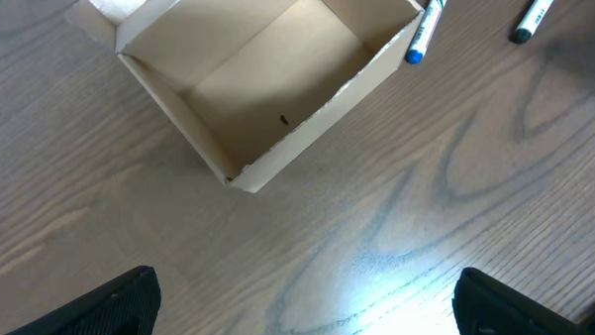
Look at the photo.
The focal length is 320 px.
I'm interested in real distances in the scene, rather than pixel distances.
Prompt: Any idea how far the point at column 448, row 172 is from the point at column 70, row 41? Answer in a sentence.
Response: The Euclidean distance from the point at column 448, row 172 to the point at column 70, row 41 measures 43.6 centimeters.

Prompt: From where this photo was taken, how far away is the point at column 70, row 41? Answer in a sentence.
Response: The depth of the point at column 70, row 41 is 36.8 centimeters.

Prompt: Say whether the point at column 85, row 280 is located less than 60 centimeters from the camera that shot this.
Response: yes

